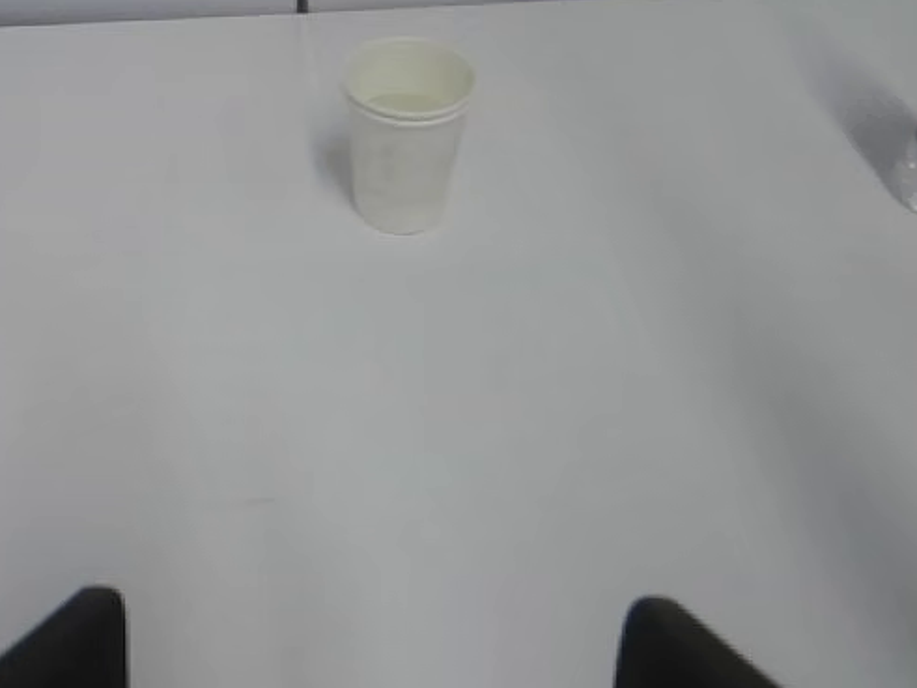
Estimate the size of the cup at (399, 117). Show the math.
True size ≈ 10.1 cm
Endpoints: (374, 227), (418, 40)
Apparent size = √((418 − 374)² + (227 − 40)²) = 192 px
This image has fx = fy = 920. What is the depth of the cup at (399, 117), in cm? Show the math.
Depth = focal length × true size ÷ apparent size = 920 × 10.1 ÷ 192 = 48.4 cm
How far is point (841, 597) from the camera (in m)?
0.386
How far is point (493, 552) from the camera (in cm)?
39.1
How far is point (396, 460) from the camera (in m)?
0.419
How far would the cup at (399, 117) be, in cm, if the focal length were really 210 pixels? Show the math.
Depth = focal length × true size ÷ apparent size = 210 × 10.1 ÷ 192 = 11.0 cm
